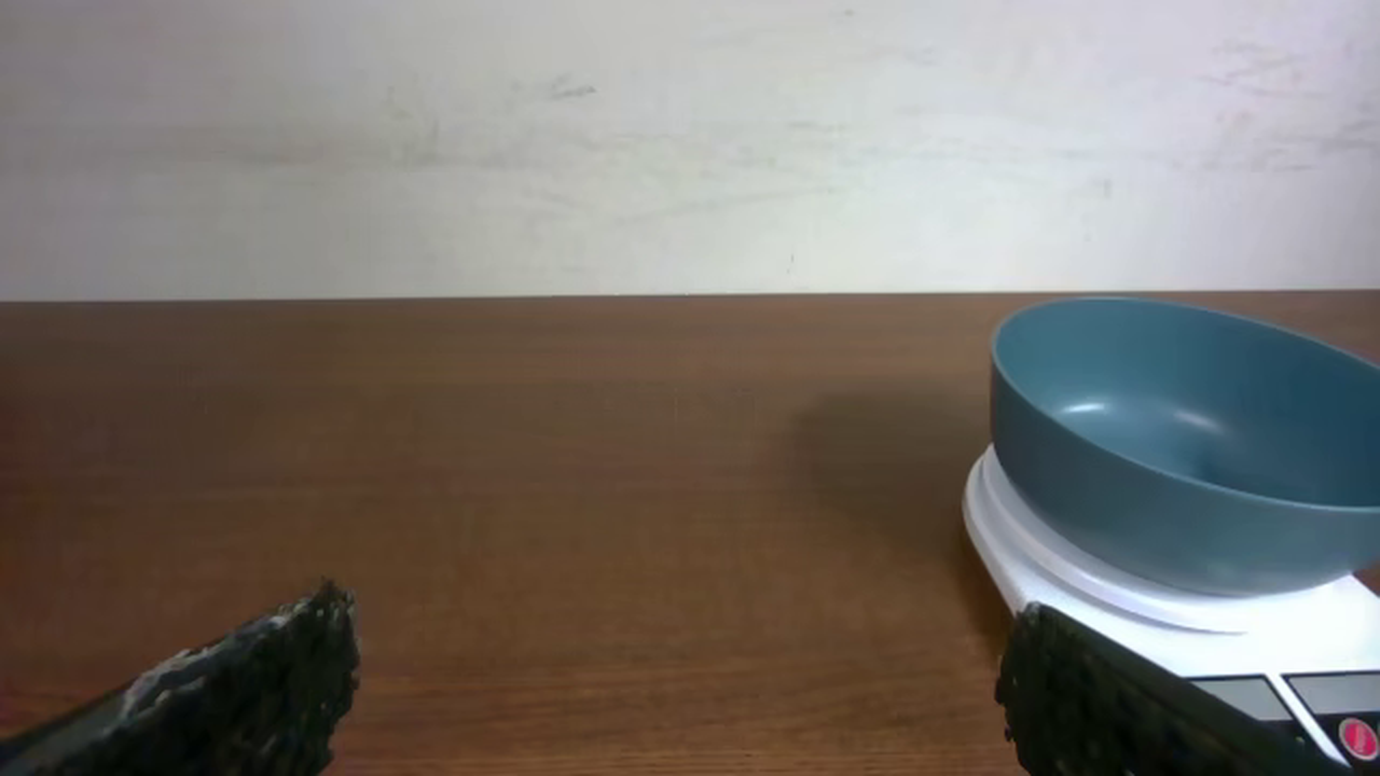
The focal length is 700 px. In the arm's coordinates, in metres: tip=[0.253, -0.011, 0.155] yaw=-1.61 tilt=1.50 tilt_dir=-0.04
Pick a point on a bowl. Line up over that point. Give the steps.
Bowl: at (1187, 419)
Going straight down, the gripper lands: below the image
Offset right in the image ~ 0.256 m
Offset up in the image ~ 0.235 m
Image right, in the arm's axes = (cos(yaw), sin(yaw)) = (cos(-1.61), sin(-1.61)) = (-0.039, -0.999)
Image up, in the arm's axes = (-sin(yaw), cos(yaw)) = (0.999, -0.039)
Move = offset right * image right + offset up * image up = 0.256 * (-0.039, -0.999) + 0.235 * (0.999, -0.039) = (0.225, -0.265) m
New position = tip + move = (0.253, -0.011) + (0.225, -0.265) = (0.478, -0.276) m
Distance to move = sqrt(0.225**2 + (-0.265)**2) = 0.348 m
Lined up to begin with (within 0.02 m)? 0.348 >= 0.02, so no
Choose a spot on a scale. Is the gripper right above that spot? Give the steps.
Scale: at (1277, 654)
Going straight down, the gripper lands: below the image
Offset right in the image ~ 0.228 m
Offset up in the image ~ 0.116 m
Image right, in the arm's axes = (cos(yaw), sin(yaw)) = (cos(-1.61), sin(-1.61)) = (-0.039, -0.999)
Image up, in the arm's axes = (-sin(yaw), cos(yaw)) = (0.999, -0.039)
Move = offset right * image right + offset up * image up = 0.228 * (-0.039, -0.999) + 0.116 * (0.999, -0.039) = (0.107, -0.232) m
New position = tip + move = (0.253, -0.011) + (0.107, -0.232) = (0.360, -0.243) m
Distance to move = sqrt(0.107**2 + (-0.232)**2) = 0.255 m
Lined up (within 0.02 m)? 0.255 >= 0.02, so no
